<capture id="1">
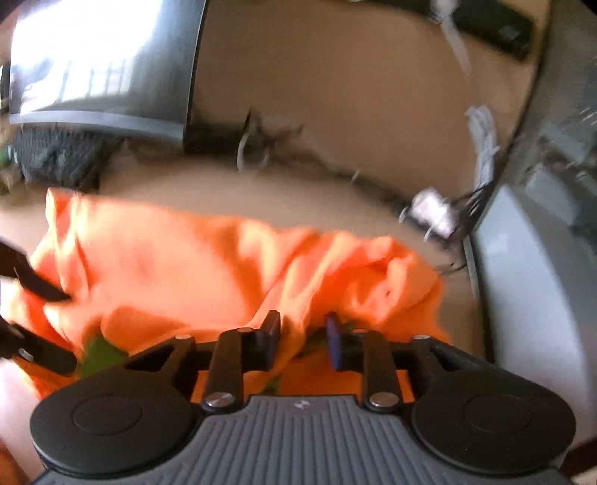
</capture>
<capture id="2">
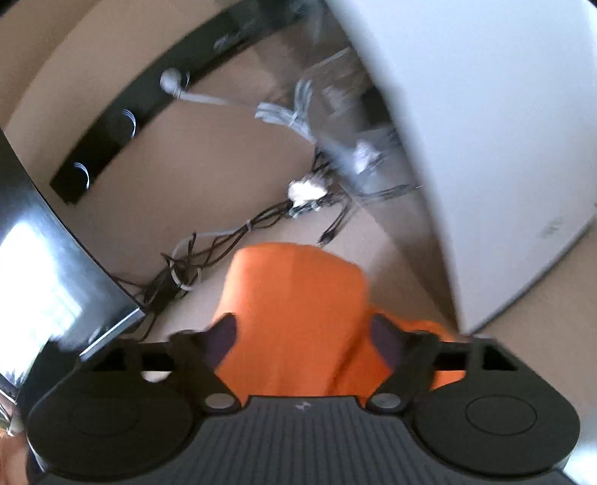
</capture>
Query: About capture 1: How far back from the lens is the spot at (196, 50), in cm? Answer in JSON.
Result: {"answer_cm": 21.5}
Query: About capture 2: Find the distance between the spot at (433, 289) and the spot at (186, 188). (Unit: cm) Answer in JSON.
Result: {"answer_cm": 44.7}
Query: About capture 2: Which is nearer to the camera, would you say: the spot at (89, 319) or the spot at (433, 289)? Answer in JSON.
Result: {"answer": "spot at (433, 289)"}
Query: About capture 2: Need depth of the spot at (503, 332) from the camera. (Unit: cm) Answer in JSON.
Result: {"answer_cm": 18.3}
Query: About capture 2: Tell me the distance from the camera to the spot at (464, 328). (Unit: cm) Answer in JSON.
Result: {"answer_cm": 19.7}
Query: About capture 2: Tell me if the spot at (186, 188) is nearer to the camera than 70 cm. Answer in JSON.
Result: {"answer": true}
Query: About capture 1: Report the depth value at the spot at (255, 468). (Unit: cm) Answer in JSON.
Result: {"answer_cm": 3.8}
